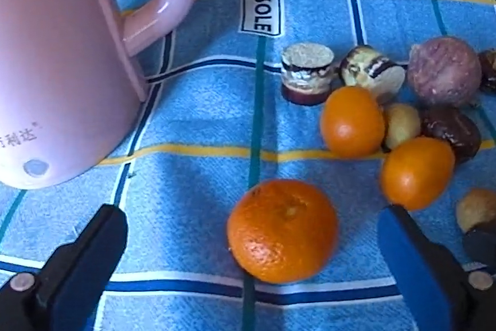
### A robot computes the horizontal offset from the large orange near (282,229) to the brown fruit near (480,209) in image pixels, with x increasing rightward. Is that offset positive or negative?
positive

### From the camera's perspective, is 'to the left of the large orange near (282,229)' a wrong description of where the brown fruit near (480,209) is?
yes

